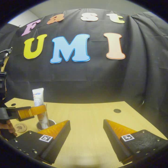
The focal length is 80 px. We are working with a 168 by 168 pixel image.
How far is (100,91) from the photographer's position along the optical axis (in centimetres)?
62.3

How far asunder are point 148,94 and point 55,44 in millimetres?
1004

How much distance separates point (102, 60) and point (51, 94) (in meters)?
0.56

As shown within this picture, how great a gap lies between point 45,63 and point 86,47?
397 mm

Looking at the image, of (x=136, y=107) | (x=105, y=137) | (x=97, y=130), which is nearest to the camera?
(x=105, y=137)

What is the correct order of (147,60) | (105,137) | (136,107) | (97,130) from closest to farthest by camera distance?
(105,137)
(97,130)
(147,60)
(136,107)

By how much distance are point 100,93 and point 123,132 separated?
0.56m

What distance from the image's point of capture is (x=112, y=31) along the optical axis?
518 mm

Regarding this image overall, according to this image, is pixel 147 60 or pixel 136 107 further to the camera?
pixel 136 107

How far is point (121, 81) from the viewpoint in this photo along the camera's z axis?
0.59 meters

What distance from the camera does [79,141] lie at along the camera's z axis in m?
0.21

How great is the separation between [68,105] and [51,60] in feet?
1.50

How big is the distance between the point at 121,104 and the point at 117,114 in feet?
0.51

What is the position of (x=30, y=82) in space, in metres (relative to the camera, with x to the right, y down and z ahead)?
(-0.544, -0.019, 0.625)

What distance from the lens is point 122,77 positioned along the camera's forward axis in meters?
0.58

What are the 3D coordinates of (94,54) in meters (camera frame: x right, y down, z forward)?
(0.081, -0.275, 0.571)

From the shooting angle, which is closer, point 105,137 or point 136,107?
point 105,137

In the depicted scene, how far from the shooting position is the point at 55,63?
1.978 feet

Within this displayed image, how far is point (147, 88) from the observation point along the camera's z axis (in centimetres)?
50.0

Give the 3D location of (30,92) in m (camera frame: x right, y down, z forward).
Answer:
(-0.563, 0.102, 0.641)

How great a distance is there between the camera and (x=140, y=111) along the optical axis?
0.56 m

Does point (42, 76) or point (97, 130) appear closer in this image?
point (97, 130)

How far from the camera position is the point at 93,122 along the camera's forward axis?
34.4 cm
